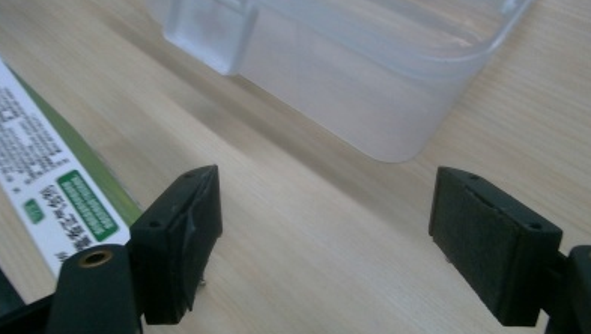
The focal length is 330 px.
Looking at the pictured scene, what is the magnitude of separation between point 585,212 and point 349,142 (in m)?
0.16

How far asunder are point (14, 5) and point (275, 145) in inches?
12.89

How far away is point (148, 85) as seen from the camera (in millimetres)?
278

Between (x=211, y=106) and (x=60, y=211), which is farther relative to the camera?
(x=211, y=106)

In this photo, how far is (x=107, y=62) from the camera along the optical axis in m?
0.29

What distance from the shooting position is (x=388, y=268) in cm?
20.2

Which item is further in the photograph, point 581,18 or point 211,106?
point 581,18

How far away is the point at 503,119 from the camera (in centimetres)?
25.5

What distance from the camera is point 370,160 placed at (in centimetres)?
23.9

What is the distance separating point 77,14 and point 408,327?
1.317ft

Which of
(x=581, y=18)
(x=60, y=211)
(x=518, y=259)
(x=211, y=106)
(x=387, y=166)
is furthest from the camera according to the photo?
(x=581, y=18)

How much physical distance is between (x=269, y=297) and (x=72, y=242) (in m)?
0.11

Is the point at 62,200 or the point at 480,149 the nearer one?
the point at 62,200

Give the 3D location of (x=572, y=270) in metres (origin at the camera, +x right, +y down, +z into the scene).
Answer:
(0.053, 0.020, 0.063)

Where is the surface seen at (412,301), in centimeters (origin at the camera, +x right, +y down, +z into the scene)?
(6.9, 7.9, 19.2)

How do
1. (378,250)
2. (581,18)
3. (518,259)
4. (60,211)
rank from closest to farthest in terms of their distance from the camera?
(518,259), (60,211), (378,250), (581,18)

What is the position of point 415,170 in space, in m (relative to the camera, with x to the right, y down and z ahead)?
(0.086, 0.003, 0.234)

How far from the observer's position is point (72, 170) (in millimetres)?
130

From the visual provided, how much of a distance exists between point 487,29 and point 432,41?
2.32 inches

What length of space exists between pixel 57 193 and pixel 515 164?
274 millimetres

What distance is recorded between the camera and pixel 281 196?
22.6 centimetres

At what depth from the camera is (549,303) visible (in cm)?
6.8

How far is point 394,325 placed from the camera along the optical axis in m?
0.19
